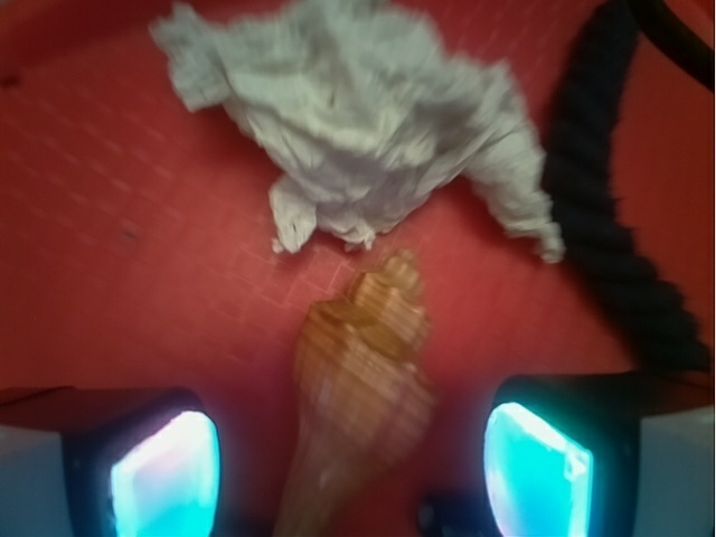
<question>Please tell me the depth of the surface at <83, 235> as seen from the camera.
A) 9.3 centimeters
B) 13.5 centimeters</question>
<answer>A) 9.3 centimeters</answer>
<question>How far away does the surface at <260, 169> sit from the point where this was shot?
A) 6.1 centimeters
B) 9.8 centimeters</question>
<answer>B) 9.8 centimeters</answer>
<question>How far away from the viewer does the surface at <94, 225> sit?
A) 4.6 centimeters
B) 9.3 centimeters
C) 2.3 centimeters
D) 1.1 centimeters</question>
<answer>B) 9.3 centimeters</answer>
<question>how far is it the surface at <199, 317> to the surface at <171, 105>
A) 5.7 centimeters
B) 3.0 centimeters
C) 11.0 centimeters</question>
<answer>A) 5.7 centimeters</answer>
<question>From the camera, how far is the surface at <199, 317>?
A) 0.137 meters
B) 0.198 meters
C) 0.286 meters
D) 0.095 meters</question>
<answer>D) 0.095 meters</answer>
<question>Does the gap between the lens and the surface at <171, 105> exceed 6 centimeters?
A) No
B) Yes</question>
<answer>B) Yes</answer>
